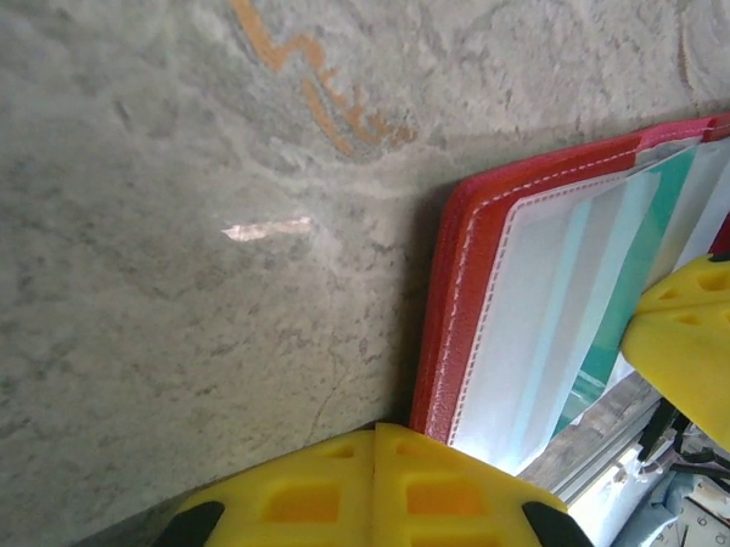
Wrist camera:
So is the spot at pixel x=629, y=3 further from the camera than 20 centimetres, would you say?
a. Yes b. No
b. No

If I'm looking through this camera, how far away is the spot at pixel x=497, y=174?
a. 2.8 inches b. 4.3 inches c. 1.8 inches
a. 2.8 inches

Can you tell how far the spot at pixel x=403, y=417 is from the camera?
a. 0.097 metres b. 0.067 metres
a. 0.097 metres

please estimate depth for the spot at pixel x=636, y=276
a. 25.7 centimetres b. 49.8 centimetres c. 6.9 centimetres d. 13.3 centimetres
d. 13.3 centimetres

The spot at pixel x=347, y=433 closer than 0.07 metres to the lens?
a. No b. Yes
a. No

